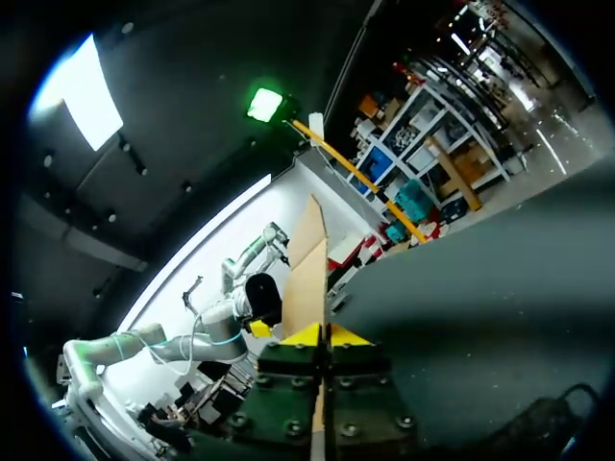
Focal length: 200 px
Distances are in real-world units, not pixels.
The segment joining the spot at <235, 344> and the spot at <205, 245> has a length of 3.17 m.
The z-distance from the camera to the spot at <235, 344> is 0.47 m.
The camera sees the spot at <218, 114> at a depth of 2.12 m.
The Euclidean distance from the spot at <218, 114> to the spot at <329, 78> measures 1.84 m.
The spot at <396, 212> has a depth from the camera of 1.11 m.
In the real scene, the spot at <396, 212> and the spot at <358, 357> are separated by 1.15 m, point to point.
